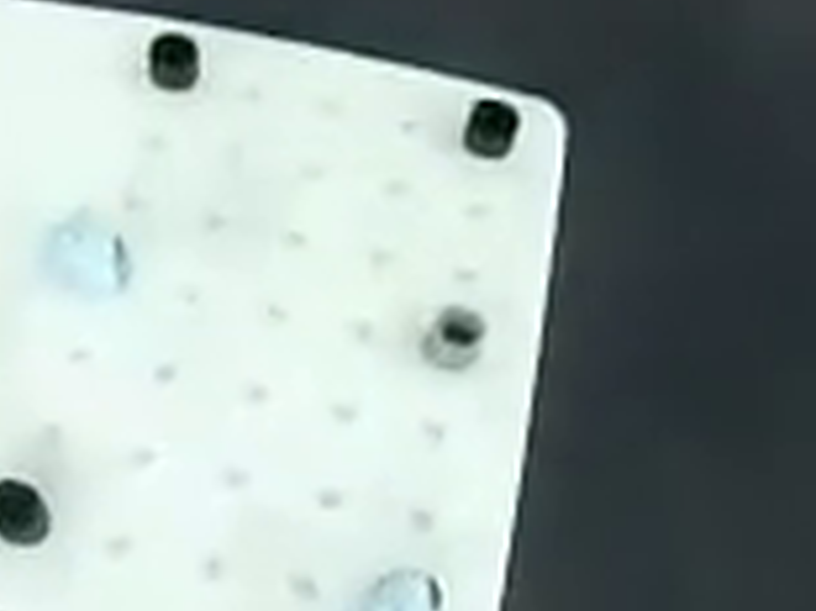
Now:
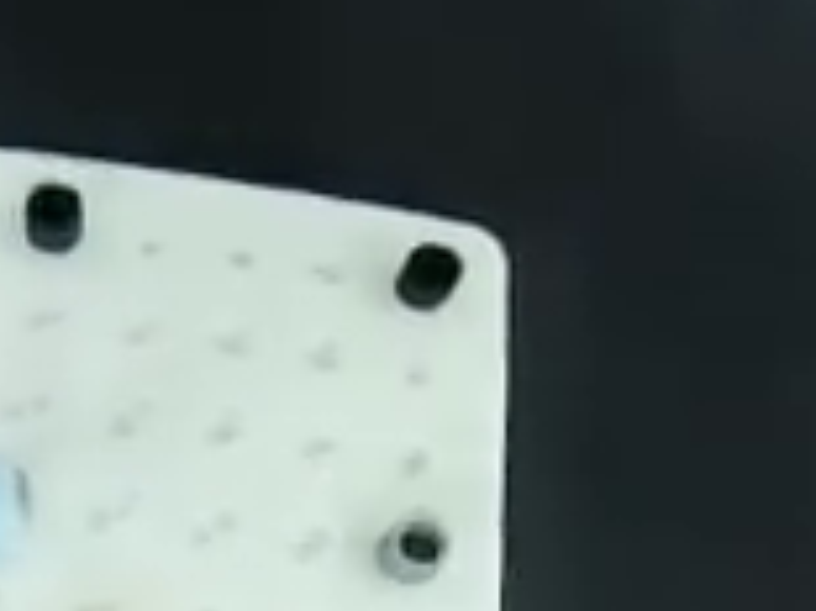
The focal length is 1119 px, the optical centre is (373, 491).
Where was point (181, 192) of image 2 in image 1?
[287, 54]
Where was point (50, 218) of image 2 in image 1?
[170, 62]
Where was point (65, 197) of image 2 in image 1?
[185, 46]
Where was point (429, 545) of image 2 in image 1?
[469, 338]
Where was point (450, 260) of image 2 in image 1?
[509, 117]
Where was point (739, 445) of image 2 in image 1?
[776, 306]
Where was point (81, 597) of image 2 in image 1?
[159, 355]
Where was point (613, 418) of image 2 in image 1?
[655, 268]
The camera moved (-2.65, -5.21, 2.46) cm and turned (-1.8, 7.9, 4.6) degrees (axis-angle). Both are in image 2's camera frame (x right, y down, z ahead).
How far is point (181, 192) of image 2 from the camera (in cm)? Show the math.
In image 1: (287, 54)
Lens distortion: too large to triangulate
Depth by eye ≈ 23.6 cm
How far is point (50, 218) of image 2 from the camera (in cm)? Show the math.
In image 1: (170, 62)
Lens distortion: too large to triangulate
Depth by eye ≈ 21.6 cm
